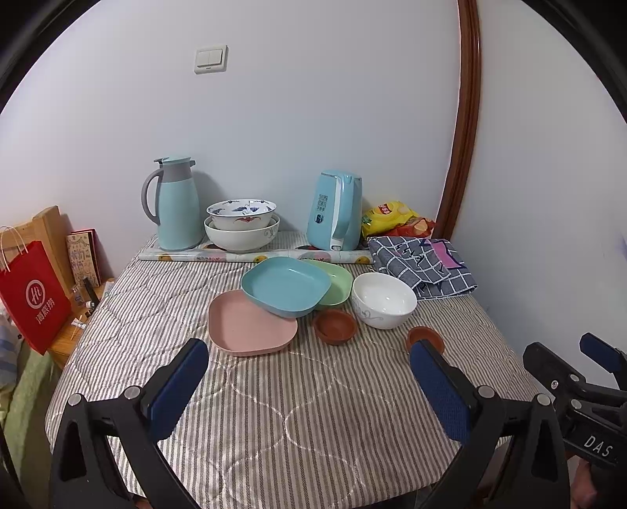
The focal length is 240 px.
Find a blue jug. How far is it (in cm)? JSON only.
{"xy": [334, 228], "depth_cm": 57.9}
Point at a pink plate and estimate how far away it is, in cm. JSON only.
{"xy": [242, 329], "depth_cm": 38.3}
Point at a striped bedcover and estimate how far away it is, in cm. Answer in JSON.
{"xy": [314, 423], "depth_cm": 26.5}
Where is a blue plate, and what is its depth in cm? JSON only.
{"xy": [288, 287], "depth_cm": 43.7}
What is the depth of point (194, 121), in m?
0.515
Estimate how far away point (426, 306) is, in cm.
48.3
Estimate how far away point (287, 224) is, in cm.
73.2
